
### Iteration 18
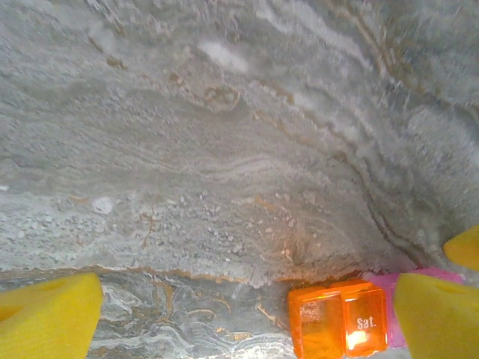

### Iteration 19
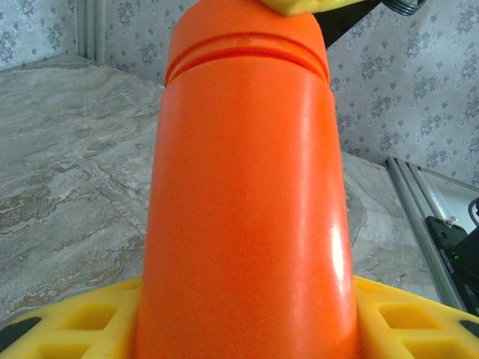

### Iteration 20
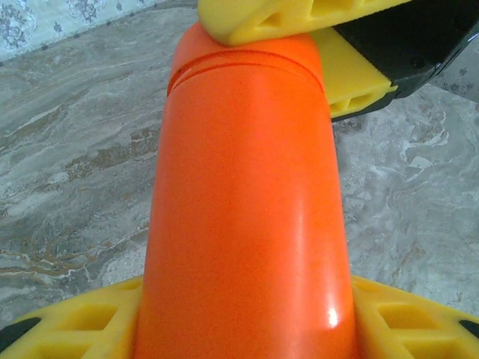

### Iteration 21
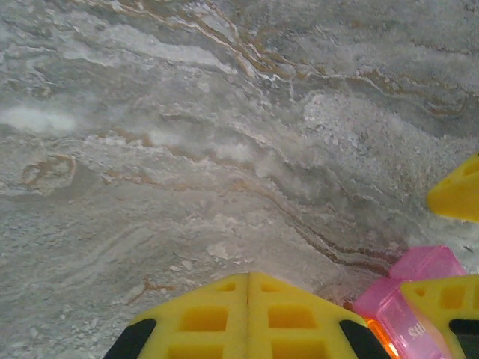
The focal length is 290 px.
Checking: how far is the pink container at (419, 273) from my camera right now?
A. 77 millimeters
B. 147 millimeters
B
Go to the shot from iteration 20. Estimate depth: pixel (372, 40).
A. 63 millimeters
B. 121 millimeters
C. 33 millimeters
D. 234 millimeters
B
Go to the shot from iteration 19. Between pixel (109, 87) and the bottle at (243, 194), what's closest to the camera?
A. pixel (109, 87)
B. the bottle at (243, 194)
B
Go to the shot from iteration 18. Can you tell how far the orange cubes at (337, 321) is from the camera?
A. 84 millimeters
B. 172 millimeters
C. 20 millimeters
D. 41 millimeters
B
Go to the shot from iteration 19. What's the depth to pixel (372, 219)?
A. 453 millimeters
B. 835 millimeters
A
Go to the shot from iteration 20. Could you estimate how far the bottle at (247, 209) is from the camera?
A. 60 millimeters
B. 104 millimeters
A
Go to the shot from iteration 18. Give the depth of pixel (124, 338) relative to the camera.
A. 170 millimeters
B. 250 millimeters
A
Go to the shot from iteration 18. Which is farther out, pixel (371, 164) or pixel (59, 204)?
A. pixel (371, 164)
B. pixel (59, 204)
A
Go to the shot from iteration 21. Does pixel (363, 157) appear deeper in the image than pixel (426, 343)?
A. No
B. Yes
B
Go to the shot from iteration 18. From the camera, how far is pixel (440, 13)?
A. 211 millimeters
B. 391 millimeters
A
